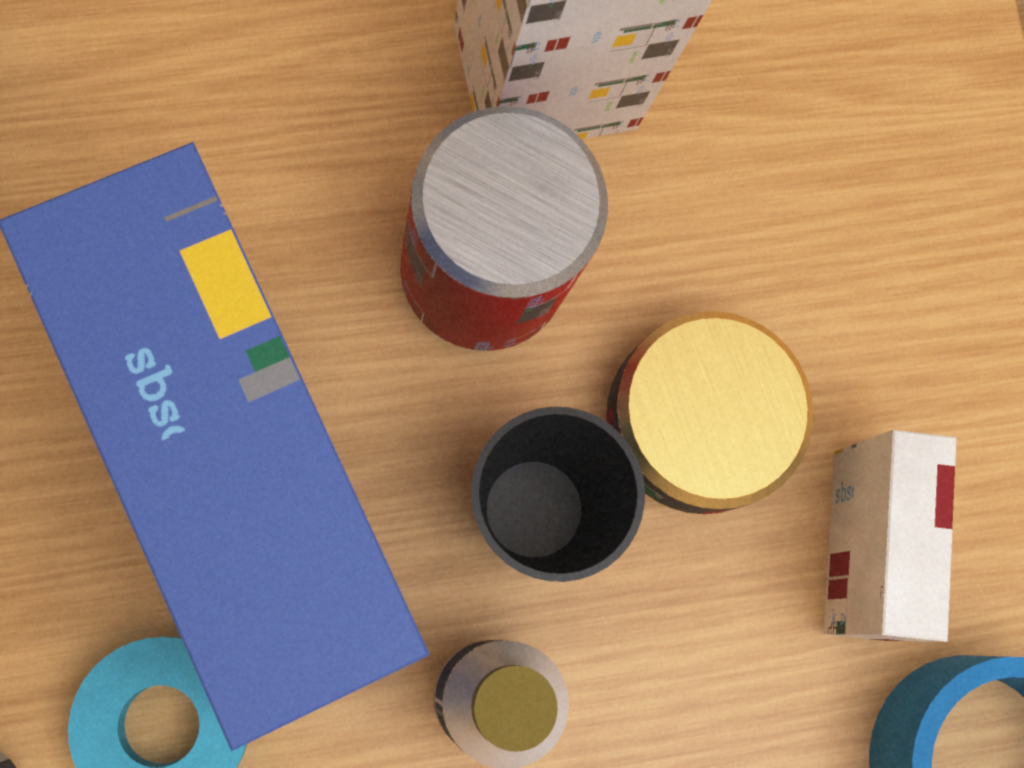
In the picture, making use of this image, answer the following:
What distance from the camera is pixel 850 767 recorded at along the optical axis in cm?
61.9

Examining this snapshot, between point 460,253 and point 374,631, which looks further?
point 460,253

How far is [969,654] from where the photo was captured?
634mm

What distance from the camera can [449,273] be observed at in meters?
0.526

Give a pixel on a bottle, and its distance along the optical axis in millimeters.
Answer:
(501, 702), 511 millimeters

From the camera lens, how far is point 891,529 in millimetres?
565

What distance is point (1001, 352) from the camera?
66.0 centimetres

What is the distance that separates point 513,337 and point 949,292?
8.28 inches

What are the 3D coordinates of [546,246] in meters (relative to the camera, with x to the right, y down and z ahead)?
(0.013, -0.051, 0.528)

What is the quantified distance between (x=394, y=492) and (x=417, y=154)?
0.152 m

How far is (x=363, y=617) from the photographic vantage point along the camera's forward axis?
16.32 inches

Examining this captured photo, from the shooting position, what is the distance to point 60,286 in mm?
421

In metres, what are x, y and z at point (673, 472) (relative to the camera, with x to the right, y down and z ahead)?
(0.067, 0.037, 0.596)

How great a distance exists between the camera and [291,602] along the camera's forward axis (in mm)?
413

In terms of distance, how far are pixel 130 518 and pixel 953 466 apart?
1.078 feet

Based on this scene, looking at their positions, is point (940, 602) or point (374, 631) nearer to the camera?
point (374, 631)

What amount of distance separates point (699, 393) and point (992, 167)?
7.69 inches

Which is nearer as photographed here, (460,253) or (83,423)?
(460,253)
